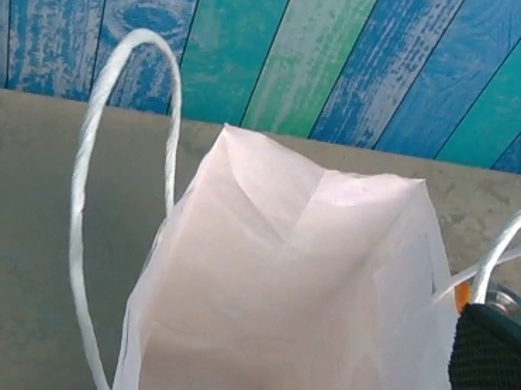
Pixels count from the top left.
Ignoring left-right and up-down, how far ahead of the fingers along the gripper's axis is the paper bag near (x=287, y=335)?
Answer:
207mm
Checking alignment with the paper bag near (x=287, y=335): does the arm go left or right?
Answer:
Right
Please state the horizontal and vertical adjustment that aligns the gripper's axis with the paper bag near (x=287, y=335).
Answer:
Right 49mm / down 215mm
